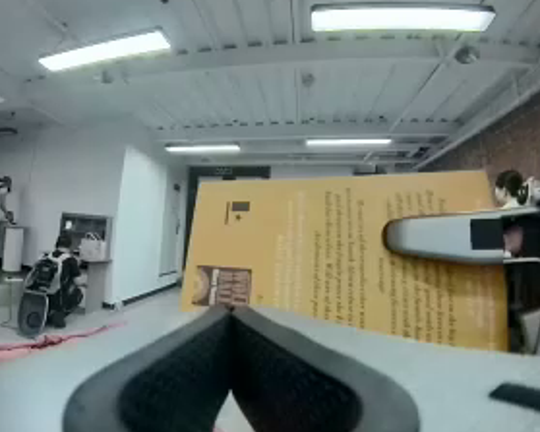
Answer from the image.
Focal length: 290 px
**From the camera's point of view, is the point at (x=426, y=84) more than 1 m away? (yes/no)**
yes

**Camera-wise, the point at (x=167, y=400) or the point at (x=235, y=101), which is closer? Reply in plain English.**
It's the point at (x=167, y=400).

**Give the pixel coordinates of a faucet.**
I can't answer that: there isn't a faucet in the photo.

